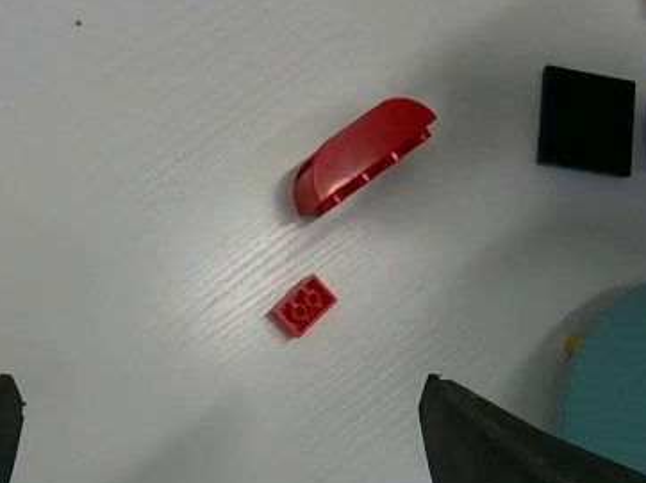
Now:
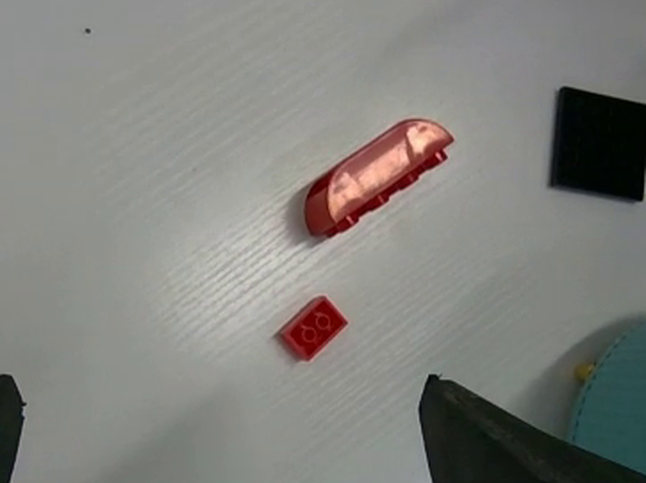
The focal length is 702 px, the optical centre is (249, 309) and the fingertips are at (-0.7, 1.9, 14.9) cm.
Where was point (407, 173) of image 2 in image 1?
[391, 152]
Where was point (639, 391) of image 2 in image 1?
[622, 359]
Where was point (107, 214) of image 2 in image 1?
[101, 200]
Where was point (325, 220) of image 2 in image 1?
[313, 200]
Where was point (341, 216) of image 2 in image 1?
[328, 195]
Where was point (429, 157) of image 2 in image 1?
[412, 136]
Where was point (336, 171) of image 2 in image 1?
[322, 151]
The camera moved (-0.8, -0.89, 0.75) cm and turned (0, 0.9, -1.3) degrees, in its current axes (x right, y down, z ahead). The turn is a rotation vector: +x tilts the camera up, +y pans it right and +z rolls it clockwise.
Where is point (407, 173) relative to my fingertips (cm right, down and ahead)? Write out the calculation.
In image 1: (391, 152)
Lens distortion: small
Without the rotation = (391, 152) rotated by (0, -0.9, 1.3) degrees = (383, 156)
Shift in x = 383 - 407 = -24 px
Pixels from centre = 383 - 249 = 134 px
Depth = (focal length × move right - pixels from centre × move ahead) / shift = (702 × (-0.8) - 134 × 0.75) / (-24) = (-561.6 - 100.5) / (-24) = -662.1 / (-24) = 27.6 cm
Right of the camera = (x - centre x) × depth / focal length = (407 - 249) × 27.6 / 702 = 6.2 cm
Down from the camera = (y - centre y) × depth / focal length = (173 - 309) × 27.6 / 702 = -5.3 cm
Offset = (right, down, depth) - fingertips = (6.2, -5.3, 27.6) - (-0.7, 1.9, 14.9) = (6.9, -7.2, 12.7) cm
Would closing now pinch that exact spot? no
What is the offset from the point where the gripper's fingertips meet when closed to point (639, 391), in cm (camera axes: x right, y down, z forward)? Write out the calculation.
In image 1: (622, 359)
Lens distortion: small
Without the rotation = (622, 359) rotated by (0, -0.9, 1.3) degrees = (607, 367)
Shift in x = 607 - 639 = -32 px
Pixels from centre = 607 - 249 = 358 px
Depth = (focal length × move right - pixels from centre × move ahead) / shift = (702 × (-0.8) - 358 × 0.75) / (-32) = (-561.6 - 268.5) / (-32) = -830.1 / (-32) = 25.9 cm
Right of the camera ≈ 14.6 cm
Down from the camera ≈ 3.1 cm
Offset = (right, down, depth) - fingertips = (14.6, 3.1, 25.9) - (-0.7, 1.9, 14.9) = (15.3, 1.2, 11.0) cm
Would closing now pinch that exact spot? no
